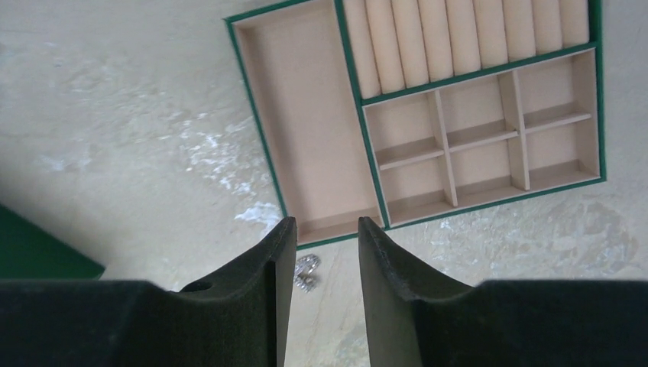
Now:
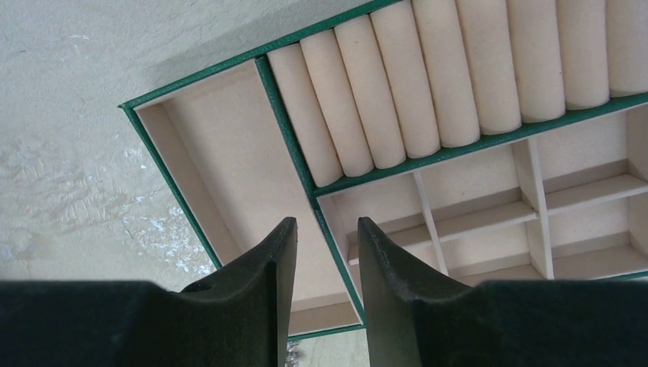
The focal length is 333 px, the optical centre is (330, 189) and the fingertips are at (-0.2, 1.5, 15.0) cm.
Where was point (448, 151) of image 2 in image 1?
[458, 77]
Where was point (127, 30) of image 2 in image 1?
out of view
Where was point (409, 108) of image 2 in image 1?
[433, 42]
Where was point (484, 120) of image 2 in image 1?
[483, 55]
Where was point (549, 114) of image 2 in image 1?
[525, 55]
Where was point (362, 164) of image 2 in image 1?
[397, 84]
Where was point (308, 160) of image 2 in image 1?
[359, 76]
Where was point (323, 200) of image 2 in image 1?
[367, 109]
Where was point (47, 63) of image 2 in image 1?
out of view
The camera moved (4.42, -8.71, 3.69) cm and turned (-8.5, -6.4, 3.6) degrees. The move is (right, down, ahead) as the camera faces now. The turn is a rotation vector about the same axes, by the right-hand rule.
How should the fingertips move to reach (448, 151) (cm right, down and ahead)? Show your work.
Match in image 1: (458, 77)
Lens distortion: small
With the camera's turn undone = (458, 77) rotated by (8.5, 6.4, -3.6) degrees = (504, 1)
Parallax in y = 1 - 151 = -150 px
Pixels from centre = 1 - 189 = -188 px
Depth = (focal length × move down - pixels from centre × move ahead) / parallax = (333 × (-8.71) - (-188) × 3.69) / (-150) = (-2900.43 - (-693.72)) / (-150) = -2206.71 / (-150) = 14.7 cm
Right of the camera = (x - centre x) × depth / focal length = (448 - 330) × 14.7 / 333 = 5.2 cm
Down from the camera = (y - centre y) × depth / focal length = (151 - 189) × 14.7 / 333 = -1.7 cm
From the fingertips = (right, down, depth) - fingertips = (5.2, -1.7, 14.7) - (-0.2, 1.5, 15.0) = (5.4, -3.2, -0.3) cm
Between the fingers? no
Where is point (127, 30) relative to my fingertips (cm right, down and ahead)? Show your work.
Match in image 1: out of view, so can't triangulate
Estimated depth ≈ 15.5 cm
Right of the camera ≈ -9.6 cm
Down from the camera ≈ -7.5 cm
From the fingertips = (right, down, depth) - fingertips = (-9.6, -7.5, 15.5) - (-0.2, 1.5, 15.0) = (-9.4, -9.0, 0.5) cm
Between the fingers? no
